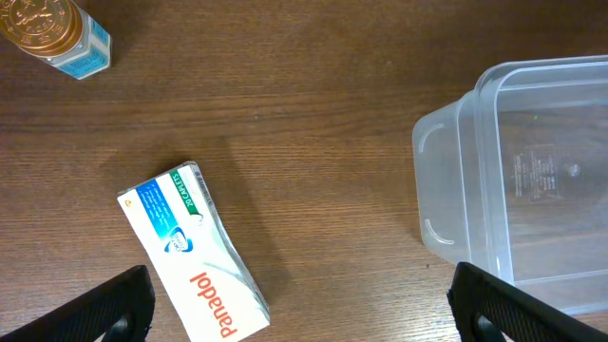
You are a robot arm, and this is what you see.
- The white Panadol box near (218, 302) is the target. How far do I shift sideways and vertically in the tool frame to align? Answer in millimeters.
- Left by 54 mm, then down by 89 mm.
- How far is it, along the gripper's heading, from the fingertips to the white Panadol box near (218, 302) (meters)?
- 0.069 m.
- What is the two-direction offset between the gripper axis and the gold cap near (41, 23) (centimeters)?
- Left by 14.5 cm, then up by 7.2 cm.
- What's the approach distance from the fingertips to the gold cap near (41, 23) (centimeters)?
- 11.7 cm.
